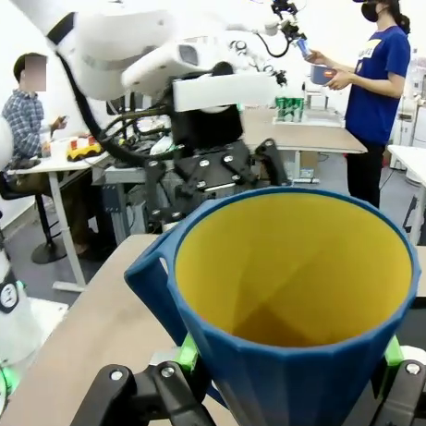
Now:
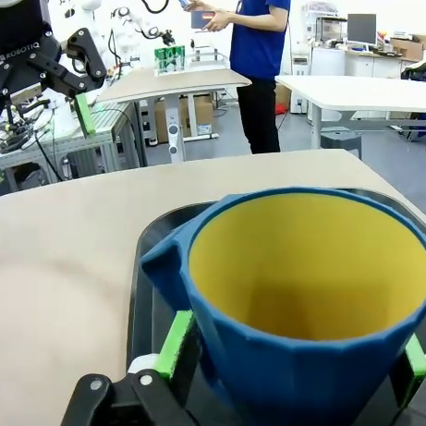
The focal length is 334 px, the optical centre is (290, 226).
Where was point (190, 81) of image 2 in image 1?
[308, 138]
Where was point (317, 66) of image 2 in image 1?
[421, 127]
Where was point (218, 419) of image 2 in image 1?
out of view
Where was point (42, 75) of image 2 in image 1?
[233, 176]
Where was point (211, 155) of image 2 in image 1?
hidden
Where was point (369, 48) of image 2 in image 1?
out of view
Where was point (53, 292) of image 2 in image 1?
hidden
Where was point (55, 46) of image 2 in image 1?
[244, 152]
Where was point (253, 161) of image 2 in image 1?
hidden
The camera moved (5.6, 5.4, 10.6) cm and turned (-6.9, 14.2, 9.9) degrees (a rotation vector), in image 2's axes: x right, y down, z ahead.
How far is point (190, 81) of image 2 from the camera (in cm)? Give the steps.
In image 1: (308, 138)
Lens distortion: too large to triangulate
Depth ≈ 118.1 cm
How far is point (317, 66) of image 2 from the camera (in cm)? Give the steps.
In image 1: (421, 127)
Lens distortion: too large to triangulate
Depth ≈ 334.5 cm
